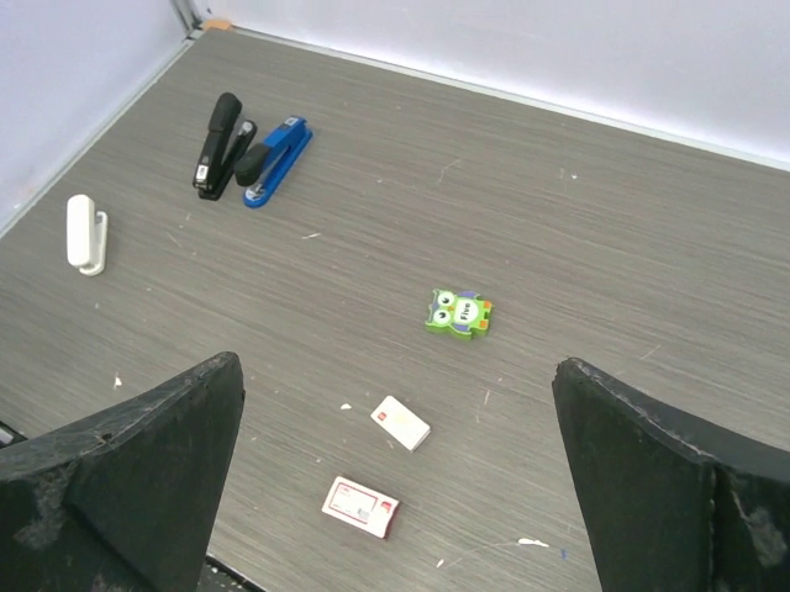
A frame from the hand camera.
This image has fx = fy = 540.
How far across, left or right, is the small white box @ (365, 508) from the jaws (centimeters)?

left by 3.8

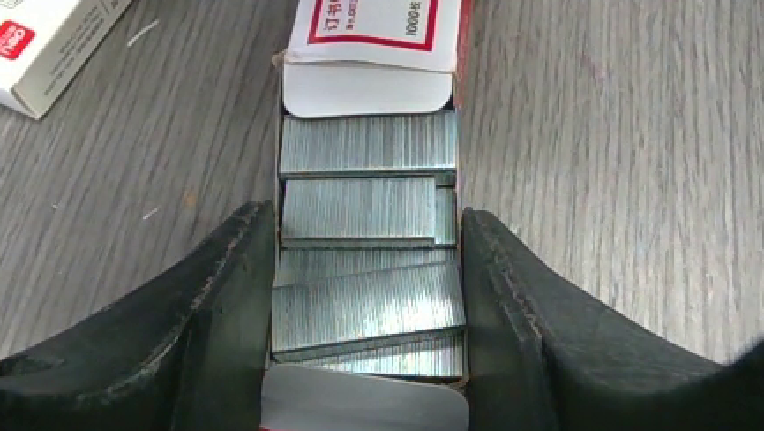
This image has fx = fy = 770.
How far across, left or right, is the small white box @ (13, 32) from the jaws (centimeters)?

left by 7.8

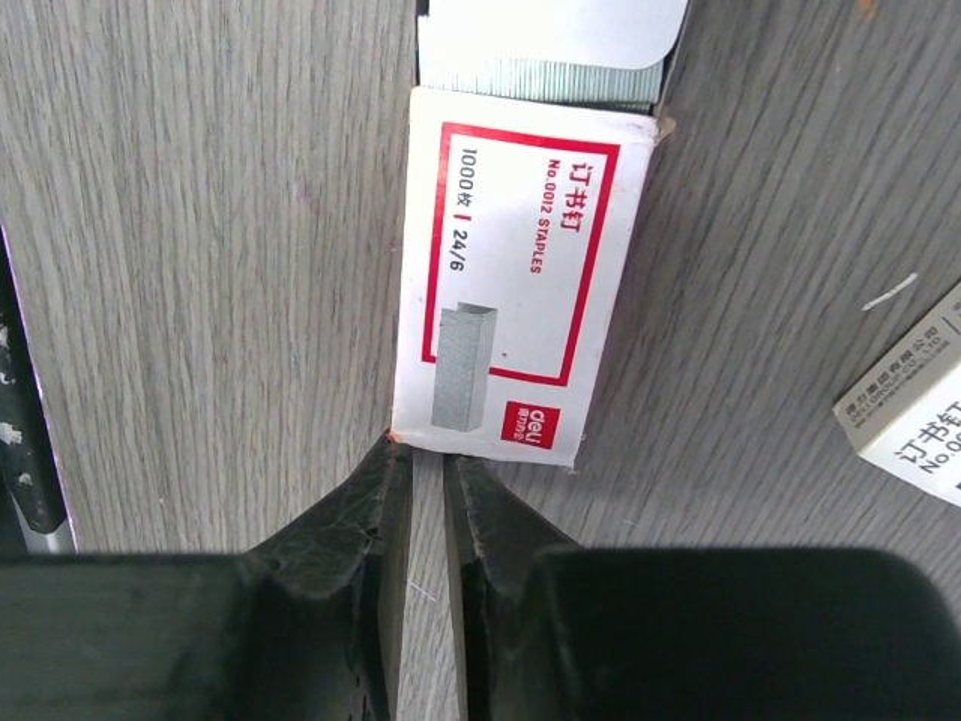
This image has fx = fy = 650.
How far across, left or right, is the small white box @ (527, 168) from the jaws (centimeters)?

right by 1.6

